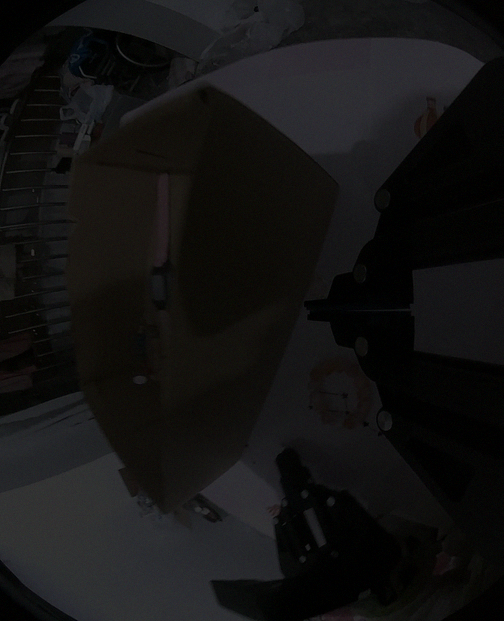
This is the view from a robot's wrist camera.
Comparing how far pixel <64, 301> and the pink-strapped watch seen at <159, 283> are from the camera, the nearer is the pink-strapped watch seen at <159, 283>.
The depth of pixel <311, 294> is 16 cm.
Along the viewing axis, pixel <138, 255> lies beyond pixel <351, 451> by 10 cm.
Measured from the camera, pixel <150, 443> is 23 cm away.
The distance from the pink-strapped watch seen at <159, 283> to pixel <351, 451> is 25 cm.
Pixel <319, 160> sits 14 cm from the camera.
